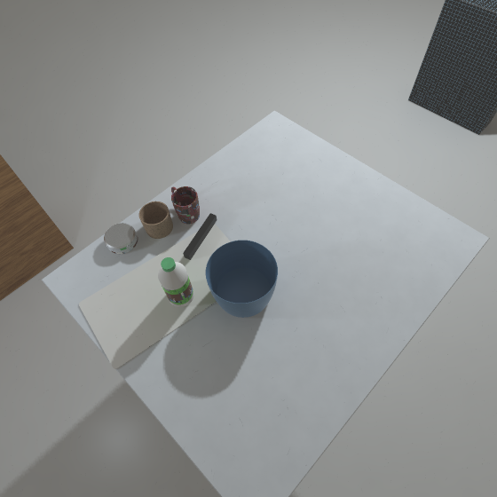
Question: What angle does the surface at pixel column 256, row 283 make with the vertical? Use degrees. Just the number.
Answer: 90

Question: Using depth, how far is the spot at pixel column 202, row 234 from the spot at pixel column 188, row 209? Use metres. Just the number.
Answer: 0.077

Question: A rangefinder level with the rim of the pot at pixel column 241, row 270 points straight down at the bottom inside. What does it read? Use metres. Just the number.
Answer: 0.111

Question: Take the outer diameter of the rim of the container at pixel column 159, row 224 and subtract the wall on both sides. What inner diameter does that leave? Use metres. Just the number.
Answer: 0.075

